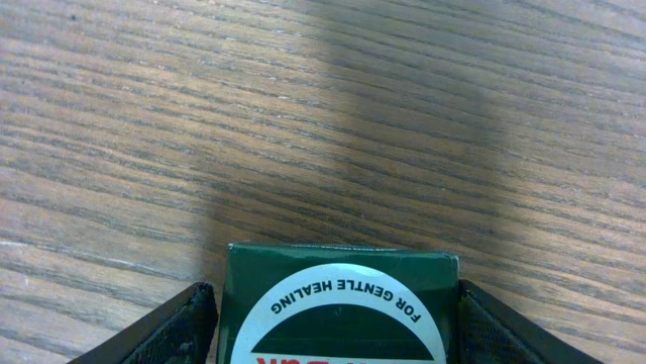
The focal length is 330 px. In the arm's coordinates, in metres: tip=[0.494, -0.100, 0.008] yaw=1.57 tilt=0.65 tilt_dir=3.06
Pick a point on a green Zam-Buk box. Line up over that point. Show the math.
Green Zam-Buk box: at (328, 304)
Spot straight below the gripper: (322, 298)
Gap right in the picture ≈ 0.001 m
Gap up in the picture ≈ 0.001 m
Picture right, in the arm's axes = (cos(yaw), sin(yaw)) = (cos(1.57), sin(1.57)) = (0.001, 1.000)
Picture up, in the arm's axes = (-sin(yaw), cos(yaw)) = (-1.000, 0.001)
Move = gap right × picture right + gap up × picture up = 0.001 × (0.001, 1.000) + 0.001 × (-1.000, 0.001) = (-0.001, 0.001) m
Goal = tip + move = (0.494, -0.100) + (-0.001, 0.001) = (0.493, -0.099) m
Distance to move = √((-0.001)² + 0.001²) = 0.001 m
Lined up before moving (within 0.02 m)? 0.001 < 0.02, so yes
